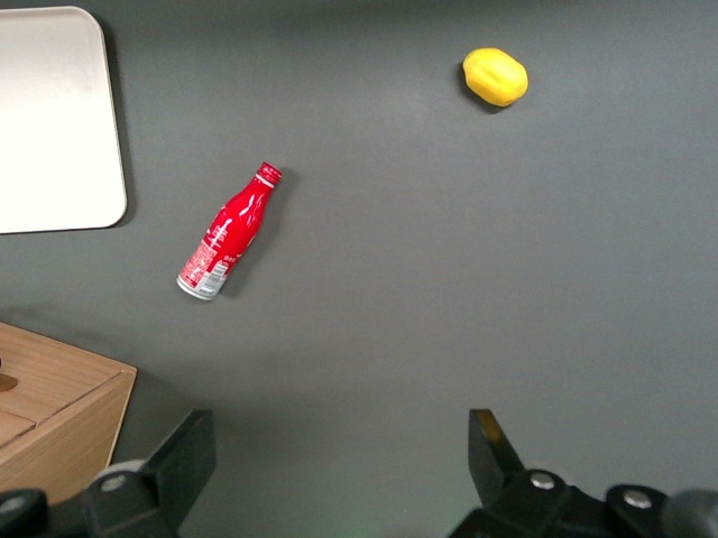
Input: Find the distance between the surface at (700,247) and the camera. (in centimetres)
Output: 57.7 centimetres.
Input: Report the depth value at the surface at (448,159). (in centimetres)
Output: 55.9 centimetres.
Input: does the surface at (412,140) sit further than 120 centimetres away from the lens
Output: No.
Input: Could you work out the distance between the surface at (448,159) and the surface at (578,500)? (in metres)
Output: 0.507 metres.
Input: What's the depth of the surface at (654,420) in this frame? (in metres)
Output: 0.614 metres.
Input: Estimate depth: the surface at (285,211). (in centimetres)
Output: 56.8 centimetres.
